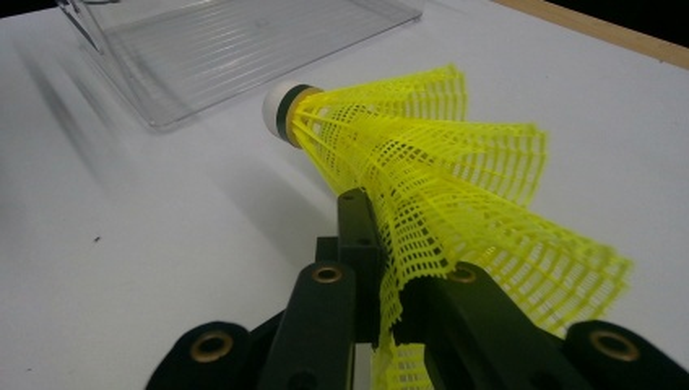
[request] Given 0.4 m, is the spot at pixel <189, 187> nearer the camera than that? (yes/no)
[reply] yes
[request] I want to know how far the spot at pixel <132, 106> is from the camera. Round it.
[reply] 0.23 m
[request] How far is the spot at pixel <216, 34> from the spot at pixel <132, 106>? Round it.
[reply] 0.10 m
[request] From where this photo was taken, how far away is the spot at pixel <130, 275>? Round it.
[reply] 0.15 m
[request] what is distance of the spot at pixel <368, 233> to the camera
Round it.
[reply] 0.08 m
